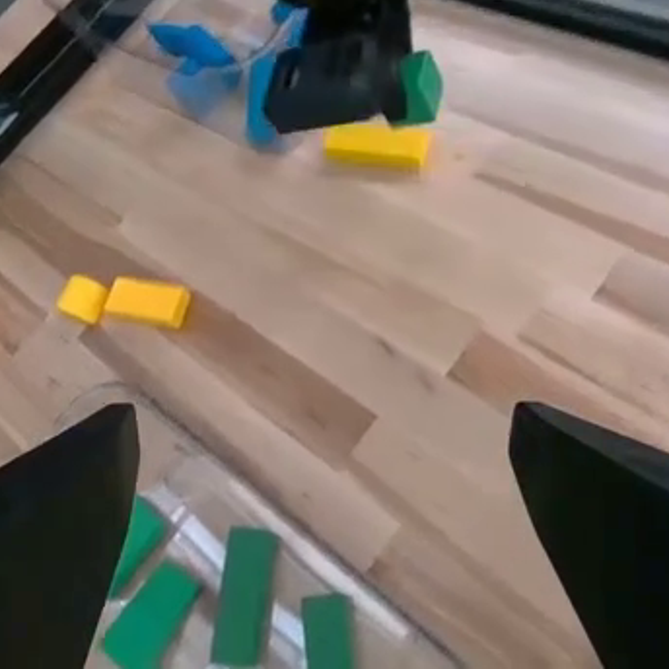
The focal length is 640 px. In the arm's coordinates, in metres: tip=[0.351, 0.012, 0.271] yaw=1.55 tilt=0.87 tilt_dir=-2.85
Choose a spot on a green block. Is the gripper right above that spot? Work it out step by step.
Green block: at (242, 627)
Spot straight below the gripper: (467, 566)
Error right in the picture ≈ -0.128 m
Error up in the picture ≈ -0.030 m
Picture right, in the arm's axes = (cos(yaw), sin(yaw)) = (cos(1.55), sin(1.55)) = (0.021, 1.000)
Picture up, in the arm's axes = (-sin(yaw), cos(yaw)) = (-1.000, 0.021)
Move = error right × picture right + error up × picture up = -0.128 × (0.021, 1.000) + (-0.030) × (-1.000, 0.021) = (0.027, -0.129) m
Goal = tip + move = (0.351, 0.012) + (0.027, -0.129) = (0.378, -0.117) m
Distance to move = √(0.027² + (-0.129)²) = 0.132 m
Lined up (within 0.02 m)? 0.132 ≥ 0.02, so no
